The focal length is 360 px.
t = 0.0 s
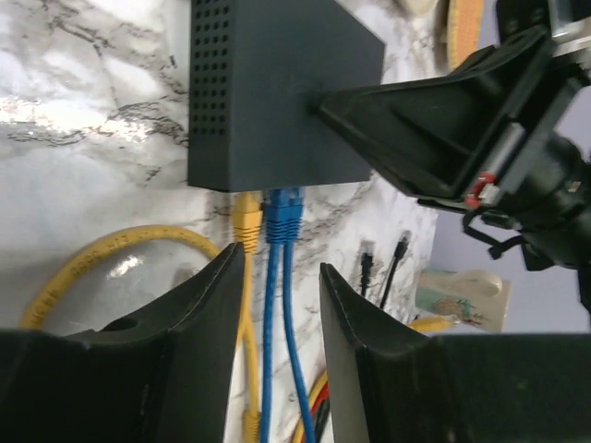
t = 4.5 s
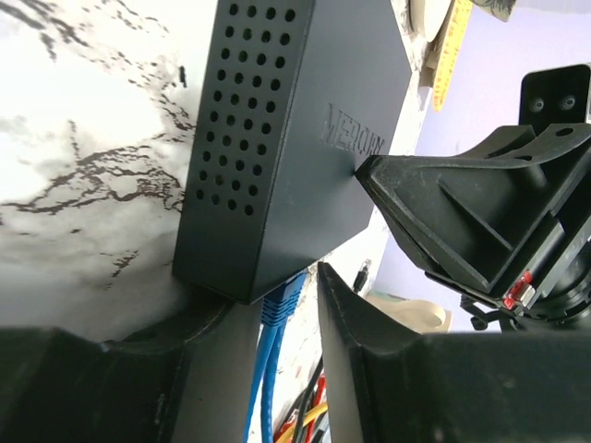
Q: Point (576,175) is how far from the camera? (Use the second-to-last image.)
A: Depth: 20.1 cm.
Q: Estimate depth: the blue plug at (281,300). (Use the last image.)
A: Approximately 14.6 cm.
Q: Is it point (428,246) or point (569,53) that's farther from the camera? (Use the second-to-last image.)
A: Point (428,246) is the farther one.
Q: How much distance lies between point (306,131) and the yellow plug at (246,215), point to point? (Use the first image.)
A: Around 5.5 cm.
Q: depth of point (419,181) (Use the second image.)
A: That's 15.8 cm.
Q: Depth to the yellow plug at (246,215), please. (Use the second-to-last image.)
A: It's about 17.2 cm away.
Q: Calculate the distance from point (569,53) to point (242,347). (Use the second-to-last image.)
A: About 23.5 cm apart.
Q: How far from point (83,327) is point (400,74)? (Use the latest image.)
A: I'd say 16.7 cm.
